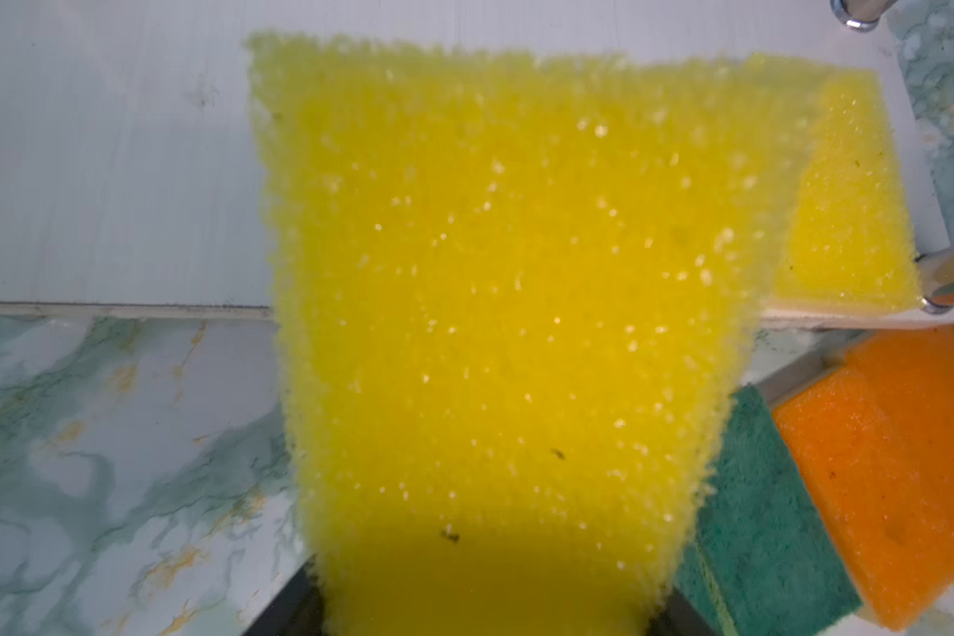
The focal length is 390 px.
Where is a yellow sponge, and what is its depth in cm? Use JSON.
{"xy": [847, 269], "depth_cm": 16.9}
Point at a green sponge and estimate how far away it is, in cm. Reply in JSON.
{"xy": [765, 583], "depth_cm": 20.0}
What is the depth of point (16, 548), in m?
0.18
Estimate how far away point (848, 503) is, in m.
0.21
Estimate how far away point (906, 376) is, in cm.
23.4
